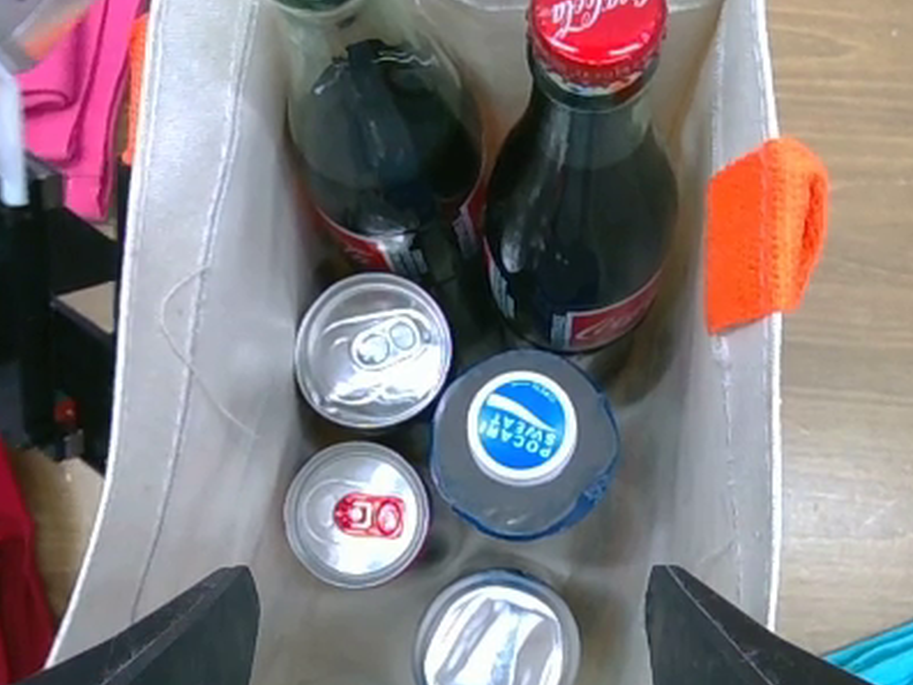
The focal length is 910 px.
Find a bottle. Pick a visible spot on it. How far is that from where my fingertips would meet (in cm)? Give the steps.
Where the fingertips would meet: pixel (446, 590), depth ≈ 14.9 cm
Bottle: pixel (582, 190), depth ≈ 22.9 cm
Forward = object depth - fingertip depth = 22.9 - 14.9 = 8.0 cm
Right of the fingertips ≈ 3.1 cm
Down from the fingertips ≈ -9.1 cm
Total distance = √(forward² + right² + down²) = √(8.0² + 3.1² + (-9.1)²) = 12.5 cm
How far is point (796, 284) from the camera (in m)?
0.198
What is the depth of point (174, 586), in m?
0.261
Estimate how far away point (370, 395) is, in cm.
31.1
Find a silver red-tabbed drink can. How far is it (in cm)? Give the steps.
Position in the image: (356, 510)
Edges: (284, 515), (429, 515)
Size in pixels = 429 - 284 = 145 px
Actual size ≈ 5.2 cm
Depth = focal length × actual size / size in pixels = 910 × 5.2 / 145 = 32.6 cm
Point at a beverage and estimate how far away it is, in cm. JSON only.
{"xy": [526, 441], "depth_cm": 24.5}
